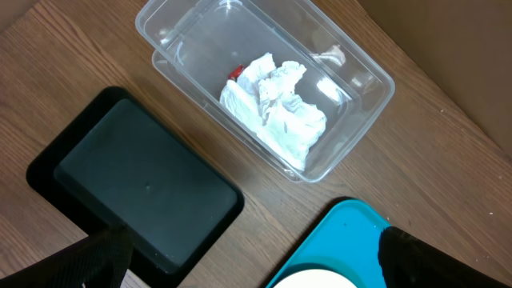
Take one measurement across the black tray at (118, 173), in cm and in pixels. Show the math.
Real size ≈ 28.5 cm
Opposite edges: (66, 128), (206, 249)
Apparent size = √((206 − 66)² + (249 − 128)²) = 185 px
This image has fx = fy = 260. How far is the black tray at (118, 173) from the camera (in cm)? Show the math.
Depth = focal length × real size ÷ apparent size = 260 × 28.5 ÷ 185 = 40.1 cm
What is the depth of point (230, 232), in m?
0.418
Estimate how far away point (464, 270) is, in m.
0.063
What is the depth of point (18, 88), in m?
0.397
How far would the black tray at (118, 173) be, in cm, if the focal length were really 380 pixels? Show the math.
Depth = focal length × real size ÷ apparent size = 380 × 28.5 ÷ 185 = 58.5 cm
